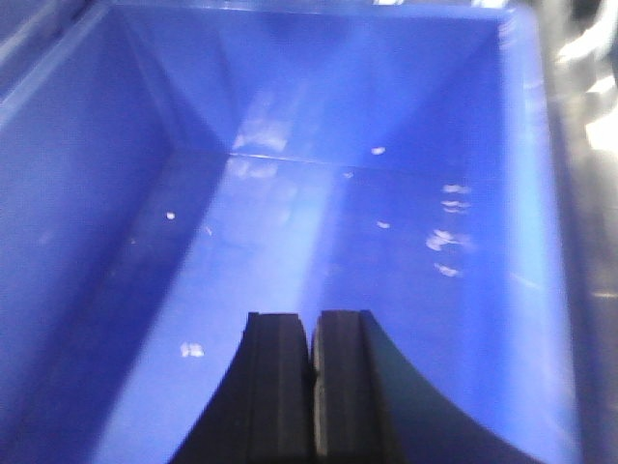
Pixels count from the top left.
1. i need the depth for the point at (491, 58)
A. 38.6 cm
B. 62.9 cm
A
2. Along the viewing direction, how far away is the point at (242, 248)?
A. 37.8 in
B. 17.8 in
B
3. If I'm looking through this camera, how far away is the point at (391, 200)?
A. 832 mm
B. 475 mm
B
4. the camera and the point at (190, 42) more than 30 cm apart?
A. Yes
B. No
A
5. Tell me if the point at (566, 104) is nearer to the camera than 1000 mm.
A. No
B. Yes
B
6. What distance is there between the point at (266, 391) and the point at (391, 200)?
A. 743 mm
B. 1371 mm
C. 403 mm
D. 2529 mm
C
